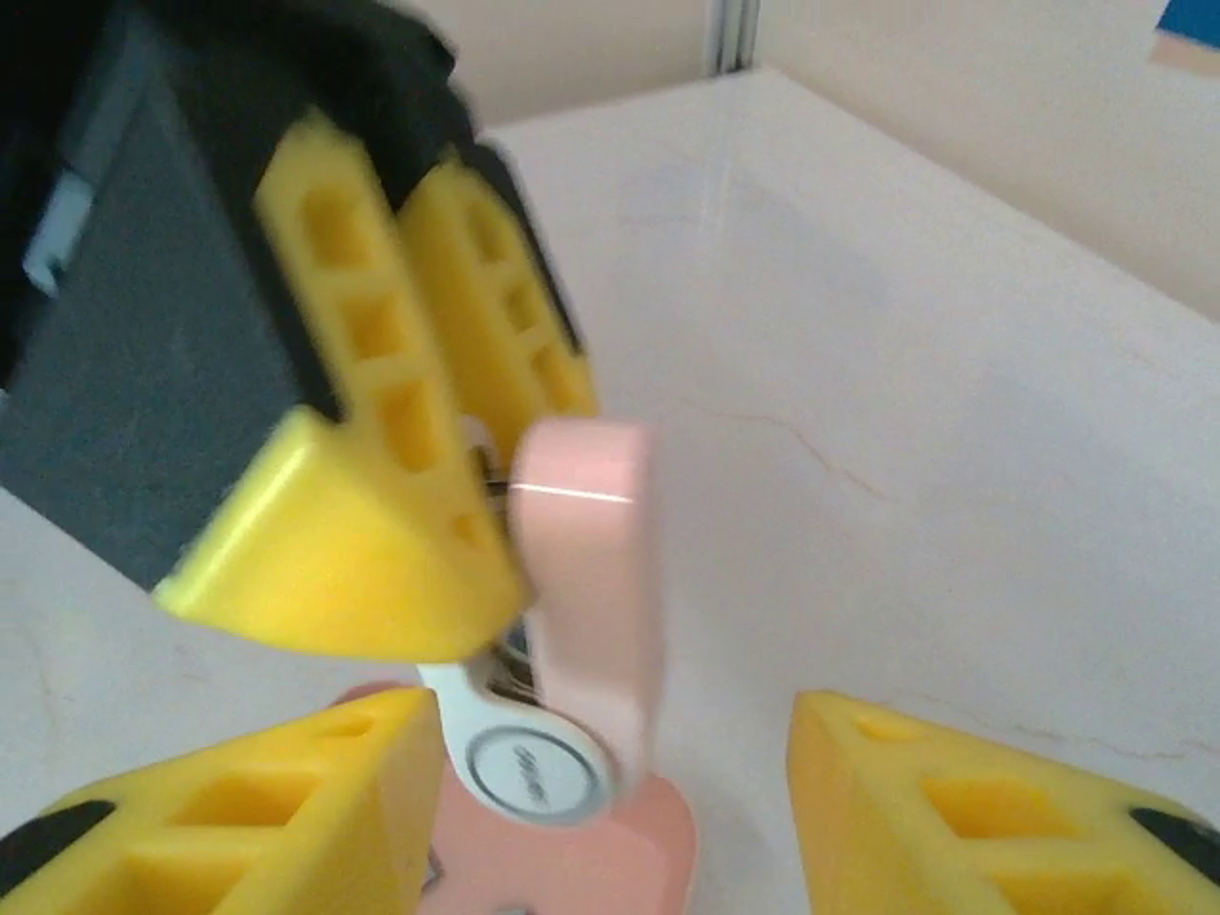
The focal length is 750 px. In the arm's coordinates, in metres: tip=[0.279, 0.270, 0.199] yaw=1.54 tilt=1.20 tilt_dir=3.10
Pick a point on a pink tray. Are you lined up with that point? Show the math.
Pink tray: at (630, 862)
Spot straight below the gripper: (613, 764)
Offset right in the picture ≈ 0.010 m
Offset up in the picture ≈ 0.028 m (as if seen from straight overhead; perspective puts the point's pixel below the landing spot)
Picture right, in the arm's axes = (cos(yaw), sin(yaw)) = (cos(1.54), sin(1.54)) = (0.031, 1.000)
Picture up, in the arm's axes = (-sin(yaw), cos(yaw)) = (-1.000, 0.031)
Move = offset right × picture right + offset up × picture up = 0.010 × (0.031, 1.000) + 0.028 × (-1.000, 0.031) = (-0.028, 0.011) m
New position = tip + move = (0.279, 0.270) + (-0.028, 0.011) = (0.251, 0.281) m
Length of the move = √((-0.028)² + 0.011²) = 0.030 m
Lined up (within 0.02 m)? 0.030 ≥ 0.02, so no
